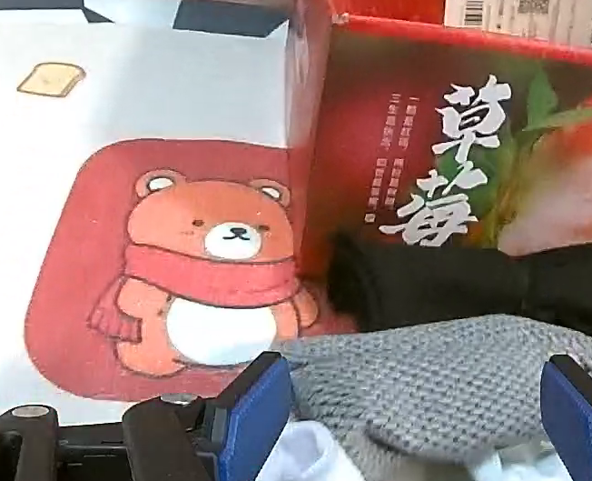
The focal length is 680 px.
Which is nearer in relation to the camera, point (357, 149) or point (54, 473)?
point (54, 473)

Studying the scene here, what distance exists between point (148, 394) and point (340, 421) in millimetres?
82

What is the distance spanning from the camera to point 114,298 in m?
0.29

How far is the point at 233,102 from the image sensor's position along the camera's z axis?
16.33 inches

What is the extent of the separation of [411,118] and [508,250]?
8.5 cm

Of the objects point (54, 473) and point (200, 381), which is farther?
point (200, 381)

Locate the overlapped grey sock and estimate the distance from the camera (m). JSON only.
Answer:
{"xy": [516, 380], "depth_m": 0.223}

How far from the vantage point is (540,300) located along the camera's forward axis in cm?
27.7

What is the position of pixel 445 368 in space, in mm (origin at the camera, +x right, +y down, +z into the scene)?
(50, 44, 223)

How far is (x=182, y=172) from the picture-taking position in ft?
1.17

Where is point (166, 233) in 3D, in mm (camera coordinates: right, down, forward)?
(-62, -3, 321)

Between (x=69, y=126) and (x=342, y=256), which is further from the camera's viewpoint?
(x=69, y=126)

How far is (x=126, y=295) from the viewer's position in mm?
288

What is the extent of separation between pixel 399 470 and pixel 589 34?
36.3 cm

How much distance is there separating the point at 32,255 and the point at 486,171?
206 mm

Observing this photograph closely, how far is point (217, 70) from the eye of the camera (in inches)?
17.49

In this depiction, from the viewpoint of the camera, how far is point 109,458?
0.308 ft

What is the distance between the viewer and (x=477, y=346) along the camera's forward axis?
23.3 centimetres
